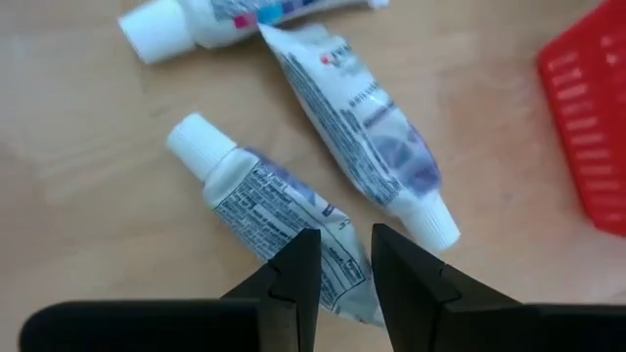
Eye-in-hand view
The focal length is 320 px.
Question: To slide the whitish tube at (268, 205) toward the small white toothpaste tube at (377, 146), which way do I push it, left or right, from the camera's view? Answer in JSON.
Answer: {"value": "right"}

Question: If this photo were rotated 90 degrees clockwise, would the small white toothpaste tube at (377, 146) be below or above the whitish tube at (268, 205)? Answer in JSON.
Answer: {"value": "below"}

